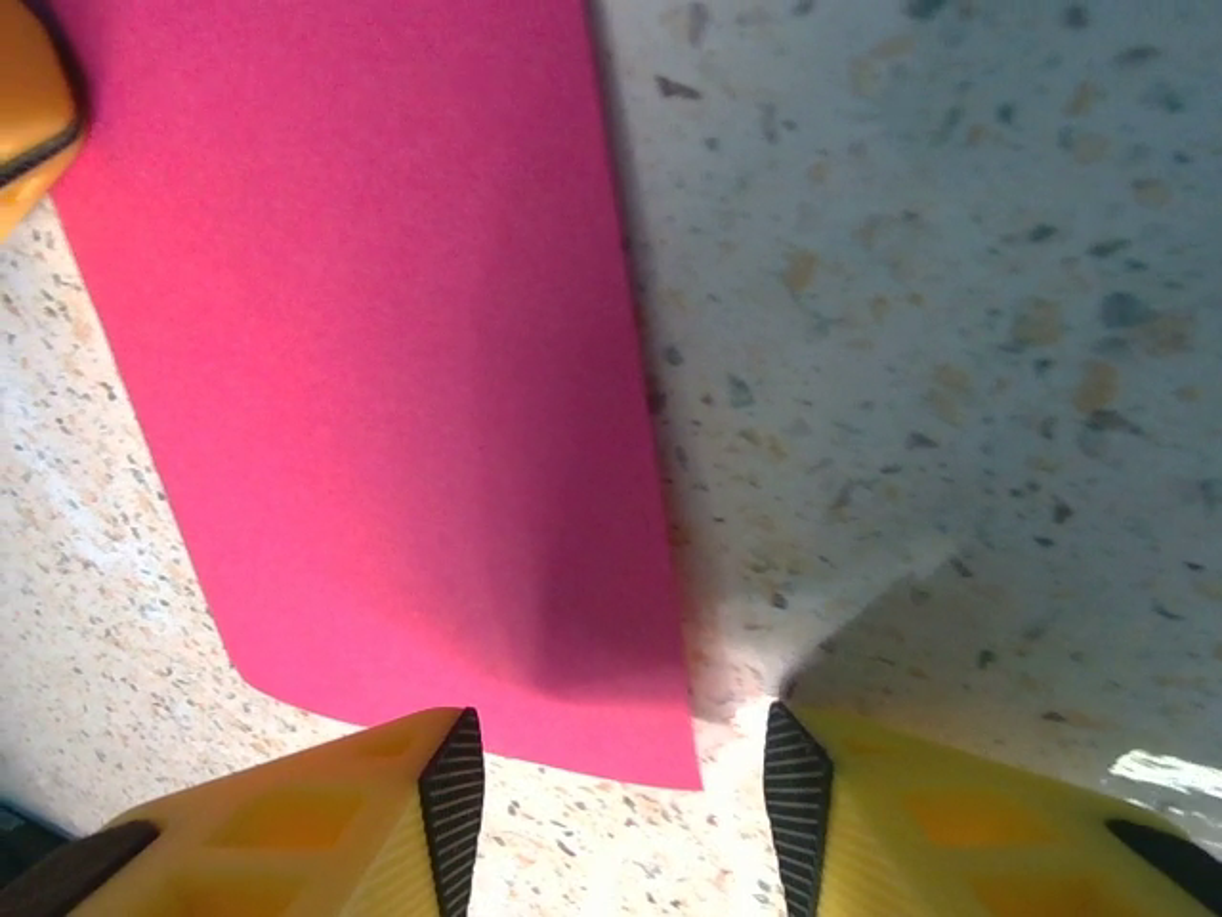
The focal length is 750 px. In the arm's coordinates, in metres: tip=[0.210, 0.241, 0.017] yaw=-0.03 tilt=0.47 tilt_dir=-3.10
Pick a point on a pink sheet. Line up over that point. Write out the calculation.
Pink sheet: pixel (340, 218)
Spot straight below the gripper: (659, 688)
Offset right in the picture ≈ -0.043 m
Offset up in the picture ≈ 0.059 m
Picture right, in the arm's axes = (cos(yaw), sin(yaw)) = (cos(-0.03), sin(-0.03)) = (1.000, -0.030)
Picture up, in the arm's axes = (-sin(yaw), cos(yaw)) = (0.030, 1.000)
Move = offset right × picture right + offset up × picture up = -0.043 × (1.000, -0.030) + 0.059 × (0.030, 1.000) = (-0.041, 0.060) m
Target = tip + move = (0.210, 0.241) + (-0.041, 0.060) = (0.169, 0.301) m
Length of the move = √((-0.041)² + 0.060²) = 0.073 m
Lined up to begin with (within 0.02 m)? 0.073 ≥ 0.02, so no
